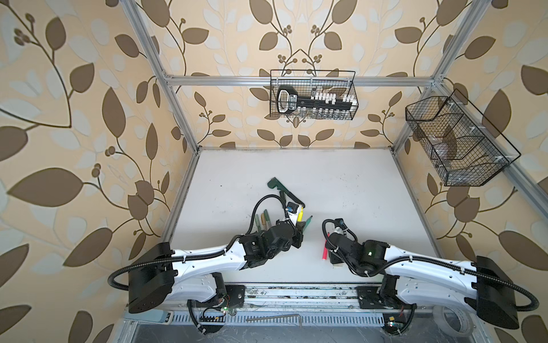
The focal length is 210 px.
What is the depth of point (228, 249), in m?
0.53
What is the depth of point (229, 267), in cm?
52.9
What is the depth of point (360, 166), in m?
1.15
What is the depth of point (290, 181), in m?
1.08
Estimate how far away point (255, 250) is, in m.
0.58
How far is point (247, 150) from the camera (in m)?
1.22
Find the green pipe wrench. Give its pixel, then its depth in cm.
(274, 183), 105.5 cm
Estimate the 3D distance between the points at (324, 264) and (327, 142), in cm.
67.3
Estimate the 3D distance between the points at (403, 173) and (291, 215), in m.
0.82
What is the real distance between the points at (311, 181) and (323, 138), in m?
0.28
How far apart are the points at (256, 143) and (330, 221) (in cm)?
70.9
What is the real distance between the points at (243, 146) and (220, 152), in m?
0.14
